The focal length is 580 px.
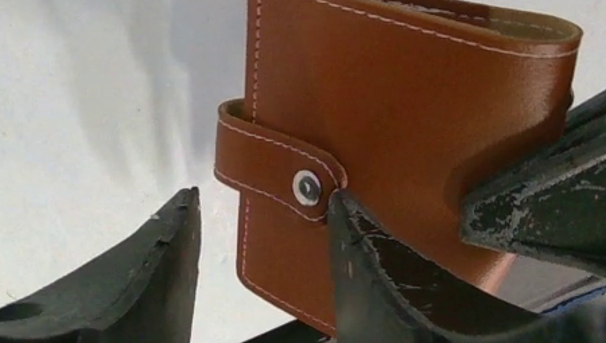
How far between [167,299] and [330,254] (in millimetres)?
52

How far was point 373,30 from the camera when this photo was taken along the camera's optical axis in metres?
0.126

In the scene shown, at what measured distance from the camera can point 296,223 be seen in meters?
0.155

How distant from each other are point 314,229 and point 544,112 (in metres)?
0.063

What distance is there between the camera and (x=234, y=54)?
183 mm

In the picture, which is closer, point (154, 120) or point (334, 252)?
point (334, 252)

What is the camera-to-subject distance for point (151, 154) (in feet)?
0.621

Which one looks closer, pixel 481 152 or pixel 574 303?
pixel 481 152

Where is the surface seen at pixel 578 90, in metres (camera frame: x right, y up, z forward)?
(0.121, 0.036, 0.260)

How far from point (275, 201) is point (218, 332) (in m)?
0.115

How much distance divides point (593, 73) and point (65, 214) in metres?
0.224

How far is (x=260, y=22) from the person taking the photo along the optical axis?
140 mm

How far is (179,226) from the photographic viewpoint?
4.50 inches

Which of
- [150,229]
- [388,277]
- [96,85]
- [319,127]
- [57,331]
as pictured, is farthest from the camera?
[96,85]

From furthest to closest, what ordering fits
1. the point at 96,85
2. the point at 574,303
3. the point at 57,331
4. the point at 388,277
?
1. the point at 574,303
2. the point at 96,85
3. the point at 388,277
4. the point at 57,331

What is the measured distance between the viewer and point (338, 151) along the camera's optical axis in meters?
0.143

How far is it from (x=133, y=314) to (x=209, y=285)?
0.520ft

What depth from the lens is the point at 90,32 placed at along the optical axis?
16.0cm

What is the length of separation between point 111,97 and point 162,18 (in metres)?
0.029

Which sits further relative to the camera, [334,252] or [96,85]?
[96,85]

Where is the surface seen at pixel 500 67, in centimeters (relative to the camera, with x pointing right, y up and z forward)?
(3.9, 2.1, 11.6)

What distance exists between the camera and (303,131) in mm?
146

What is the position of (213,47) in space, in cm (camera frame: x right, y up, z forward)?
(-2.8, 3.9, 17.9)
